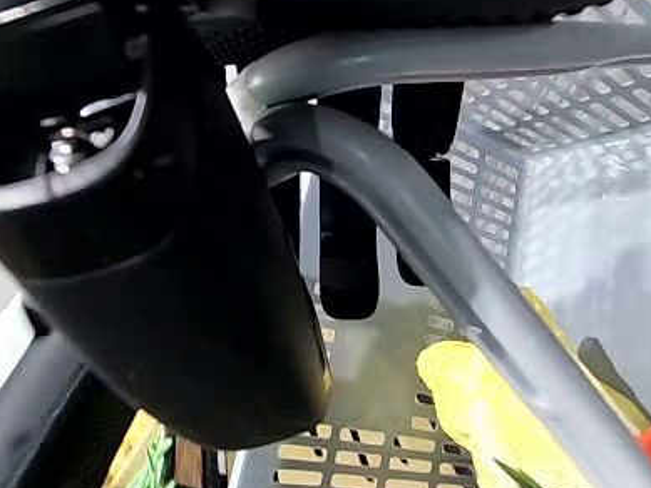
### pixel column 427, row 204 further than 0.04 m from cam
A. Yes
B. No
A

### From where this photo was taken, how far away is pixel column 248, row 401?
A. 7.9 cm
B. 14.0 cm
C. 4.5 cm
A

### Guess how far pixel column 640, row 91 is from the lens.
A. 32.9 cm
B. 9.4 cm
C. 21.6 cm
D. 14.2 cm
A

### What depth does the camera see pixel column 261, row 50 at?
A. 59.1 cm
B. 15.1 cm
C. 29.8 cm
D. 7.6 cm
D

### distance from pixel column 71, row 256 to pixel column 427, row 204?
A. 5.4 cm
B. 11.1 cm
A

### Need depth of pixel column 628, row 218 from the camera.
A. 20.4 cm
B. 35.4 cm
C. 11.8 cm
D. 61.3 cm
B

